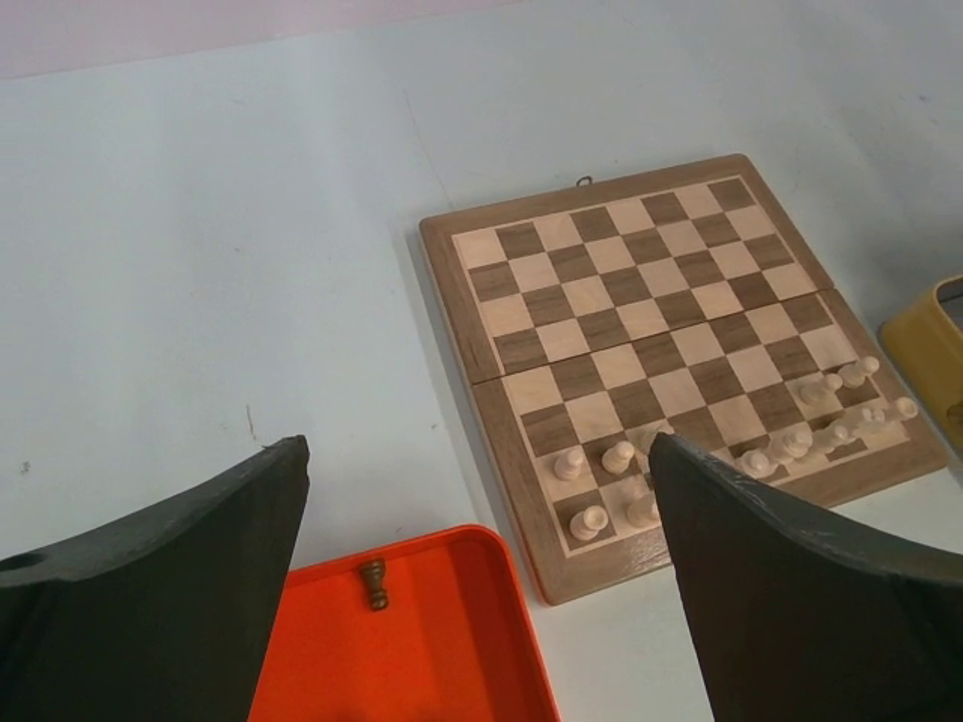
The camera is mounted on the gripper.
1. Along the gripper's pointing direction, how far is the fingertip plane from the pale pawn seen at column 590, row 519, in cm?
6 cm.
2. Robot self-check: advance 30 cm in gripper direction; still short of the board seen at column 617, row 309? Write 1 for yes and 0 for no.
0
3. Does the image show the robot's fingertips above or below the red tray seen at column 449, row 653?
Above.
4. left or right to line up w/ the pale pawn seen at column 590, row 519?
Right.
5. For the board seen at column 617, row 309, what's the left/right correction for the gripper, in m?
Right by 0.10 m.
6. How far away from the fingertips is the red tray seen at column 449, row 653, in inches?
10 in.
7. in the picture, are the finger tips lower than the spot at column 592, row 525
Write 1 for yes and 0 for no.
0.
